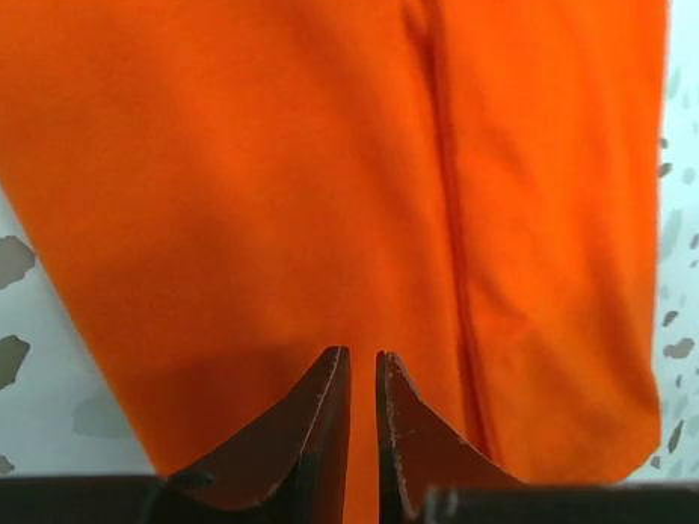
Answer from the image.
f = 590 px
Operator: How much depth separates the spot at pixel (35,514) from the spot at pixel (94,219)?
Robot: Just about 3.6 inches.
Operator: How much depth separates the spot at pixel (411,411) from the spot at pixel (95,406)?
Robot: Just about 1.7 inches.
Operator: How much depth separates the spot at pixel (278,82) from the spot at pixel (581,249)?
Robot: Just about 3.3 inches.
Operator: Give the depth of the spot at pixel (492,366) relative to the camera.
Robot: That's 7.8 inches.
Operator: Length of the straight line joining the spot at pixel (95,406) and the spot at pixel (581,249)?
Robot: Estimated: 6.8 inches.
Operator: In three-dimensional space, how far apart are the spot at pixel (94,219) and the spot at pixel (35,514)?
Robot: Close to 4.0 inches.
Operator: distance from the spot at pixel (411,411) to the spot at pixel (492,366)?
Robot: Roughly 4.2 inches.
